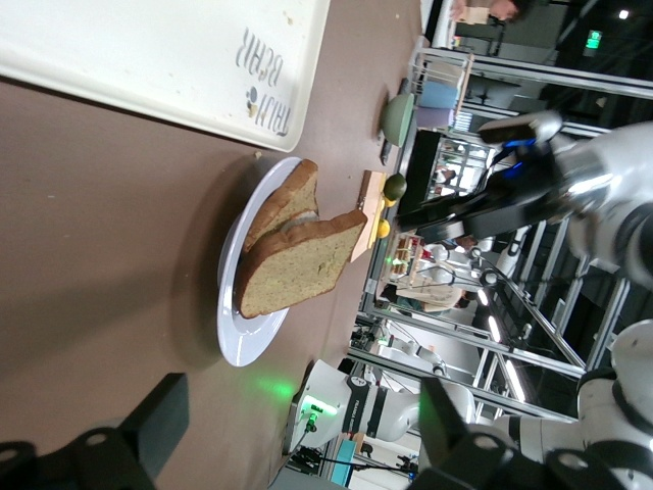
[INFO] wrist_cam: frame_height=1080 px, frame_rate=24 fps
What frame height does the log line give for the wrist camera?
The log line gives a frame height of 1080 px.
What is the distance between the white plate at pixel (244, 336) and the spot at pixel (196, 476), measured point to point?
7 in.
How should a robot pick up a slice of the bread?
Grip it gently by its crust with light force so the soft bread isn't squashed or torn.
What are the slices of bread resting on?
A white plate
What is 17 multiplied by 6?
102
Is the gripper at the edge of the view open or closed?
The gripper is open, with its two black fingers spread wide apart.
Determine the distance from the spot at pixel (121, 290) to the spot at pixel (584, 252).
18 in.
